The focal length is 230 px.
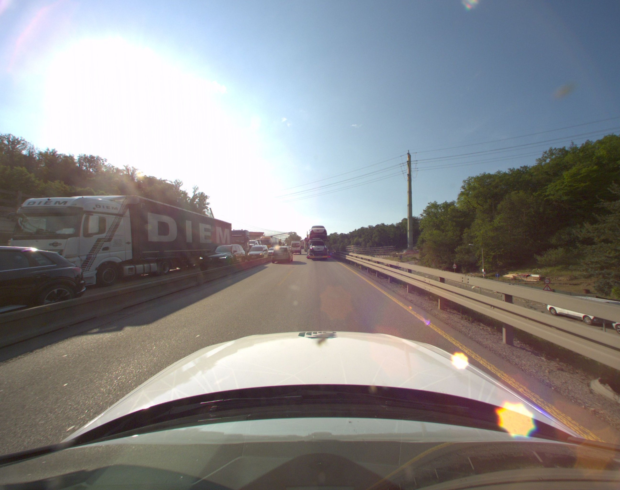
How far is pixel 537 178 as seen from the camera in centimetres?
5680

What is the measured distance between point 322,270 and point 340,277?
129 inches

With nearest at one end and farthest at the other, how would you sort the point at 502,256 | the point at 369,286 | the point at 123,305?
1. the point at 123,305
2. the point at 369,286
3. the point at 502,256

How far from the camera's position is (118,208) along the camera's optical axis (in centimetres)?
1023

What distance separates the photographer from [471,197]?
202 ft

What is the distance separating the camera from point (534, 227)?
46.3 metres

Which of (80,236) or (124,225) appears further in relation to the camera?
(124,225)

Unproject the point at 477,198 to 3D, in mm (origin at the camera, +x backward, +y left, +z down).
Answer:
(-62624, -44005, -12115)

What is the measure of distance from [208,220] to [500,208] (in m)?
61.2

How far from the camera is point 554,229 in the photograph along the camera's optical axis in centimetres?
4443

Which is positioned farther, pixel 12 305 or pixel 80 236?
pixel 80 236

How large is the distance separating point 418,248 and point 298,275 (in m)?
77.2

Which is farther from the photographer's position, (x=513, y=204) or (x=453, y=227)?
(x=453, y=227)

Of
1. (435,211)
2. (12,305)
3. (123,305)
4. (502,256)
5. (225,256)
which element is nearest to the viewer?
(12,305)

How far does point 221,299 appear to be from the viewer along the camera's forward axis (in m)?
6.63

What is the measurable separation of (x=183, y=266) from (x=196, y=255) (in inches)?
76.9

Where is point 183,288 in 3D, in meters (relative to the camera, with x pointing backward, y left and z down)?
(-8.37, 4.73, 1.60)

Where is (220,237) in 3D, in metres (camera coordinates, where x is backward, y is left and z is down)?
(-21.63, 8.70, -0.58)

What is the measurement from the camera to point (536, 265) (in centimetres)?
4352

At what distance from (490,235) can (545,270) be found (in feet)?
33.8

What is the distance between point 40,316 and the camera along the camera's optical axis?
4.16 metres

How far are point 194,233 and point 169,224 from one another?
305cm

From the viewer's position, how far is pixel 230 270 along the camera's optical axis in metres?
13.0
